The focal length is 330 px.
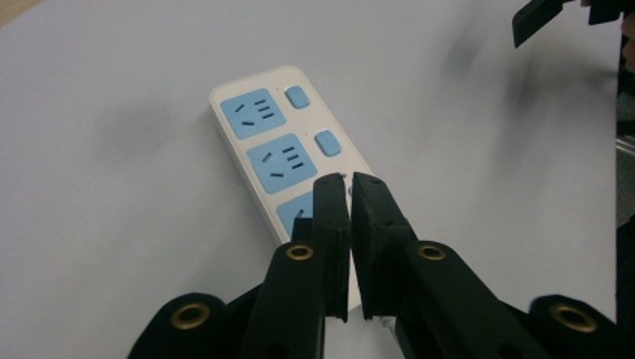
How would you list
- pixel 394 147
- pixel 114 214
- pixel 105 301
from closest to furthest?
pixel 105 301 < pixel 114 214 < pixel 394 147

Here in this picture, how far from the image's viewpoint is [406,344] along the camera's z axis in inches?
2.76

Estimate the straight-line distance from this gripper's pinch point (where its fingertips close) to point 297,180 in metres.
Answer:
0.084

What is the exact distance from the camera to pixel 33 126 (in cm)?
22.7

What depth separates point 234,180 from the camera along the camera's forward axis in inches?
8.77

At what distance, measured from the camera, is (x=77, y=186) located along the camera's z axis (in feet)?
0.691

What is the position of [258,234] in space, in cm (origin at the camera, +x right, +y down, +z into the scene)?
(-3.8, 3.5, 20.8)

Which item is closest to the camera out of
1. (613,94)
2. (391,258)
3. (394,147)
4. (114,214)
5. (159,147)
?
(391,258)

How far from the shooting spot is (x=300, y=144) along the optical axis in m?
0.207

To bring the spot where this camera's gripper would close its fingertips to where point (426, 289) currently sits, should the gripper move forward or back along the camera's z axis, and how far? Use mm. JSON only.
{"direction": "back", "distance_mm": 53}

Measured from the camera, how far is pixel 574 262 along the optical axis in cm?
22.2

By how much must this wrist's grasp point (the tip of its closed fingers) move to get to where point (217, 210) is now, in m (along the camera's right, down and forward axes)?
(-0.075, 0.012, 0.099)

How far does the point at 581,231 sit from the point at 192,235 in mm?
271

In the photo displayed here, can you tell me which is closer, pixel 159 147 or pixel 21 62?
pixel 159 147

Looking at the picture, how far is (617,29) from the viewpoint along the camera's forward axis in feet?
1.145

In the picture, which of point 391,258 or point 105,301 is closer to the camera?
point 391,258

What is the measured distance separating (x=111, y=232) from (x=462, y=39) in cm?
33.7

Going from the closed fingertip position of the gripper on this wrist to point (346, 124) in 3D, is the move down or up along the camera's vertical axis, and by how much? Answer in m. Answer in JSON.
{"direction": "up", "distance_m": 0.050}

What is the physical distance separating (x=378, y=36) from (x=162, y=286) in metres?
0.272

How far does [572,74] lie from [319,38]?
245mm

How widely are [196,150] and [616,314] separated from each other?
12.14 inches

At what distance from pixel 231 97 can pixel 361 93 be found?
10.9cm

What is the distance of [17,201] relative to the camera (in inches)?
7.97

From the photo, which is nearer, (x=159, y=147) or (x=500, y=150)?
(x=159, y=147)

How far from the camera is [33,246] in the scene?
191 mm

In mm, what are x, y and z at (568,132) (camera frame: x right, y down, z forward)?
(214, -41, 276)

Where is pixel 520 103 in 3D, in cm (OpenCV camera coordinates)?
(17.9, -6.7, 28.5)
